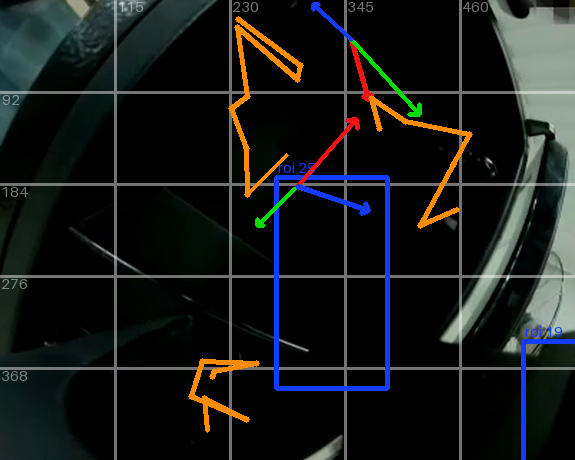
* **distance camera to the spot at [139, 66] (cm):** 4.7
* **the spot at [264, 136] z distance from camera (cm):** 35.4
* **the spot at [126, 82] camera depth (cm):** 4.7
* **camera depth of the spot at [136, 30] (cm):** 4.2
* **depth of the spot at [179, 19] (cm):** 4.6
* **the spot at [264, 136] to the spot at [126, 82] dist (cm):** 32.8
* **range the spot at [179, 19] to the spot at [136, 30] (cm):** 1.5
